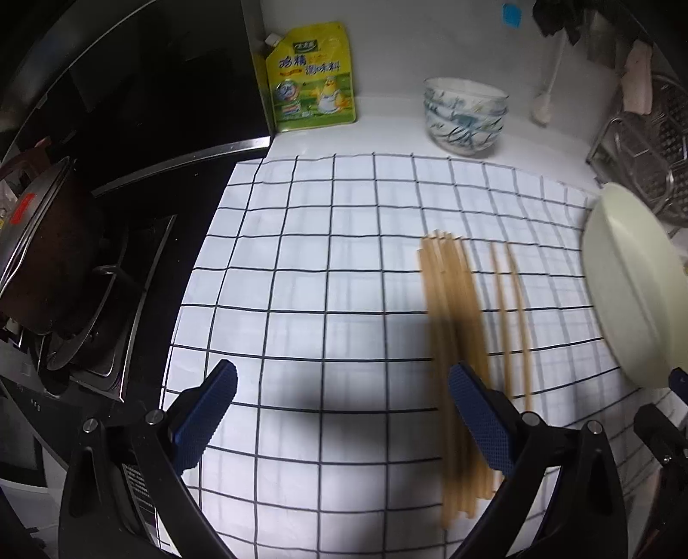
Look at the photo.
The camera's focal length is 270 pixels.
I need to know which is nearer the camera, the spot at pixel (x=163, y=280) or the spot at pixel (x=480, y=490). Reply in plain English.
Pretty sure it's the spot at pixel (x=480, y=490).
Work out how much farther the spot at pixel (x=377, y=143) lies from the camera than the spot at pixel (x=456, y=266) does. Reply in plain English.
Approximately 10.7cm.
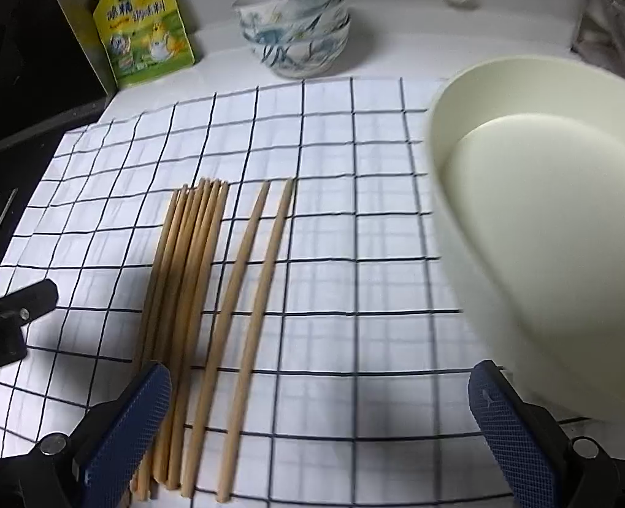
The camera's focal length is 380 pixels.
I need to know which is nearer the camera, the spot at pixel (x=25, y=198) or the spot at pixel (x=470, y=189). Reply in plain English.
Pretty sure it's the spot at pixel (x=470, y=189).
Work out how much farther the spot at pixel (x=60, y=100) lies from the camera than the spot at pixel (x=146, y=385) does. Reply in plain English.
Approximately 35.0cm.
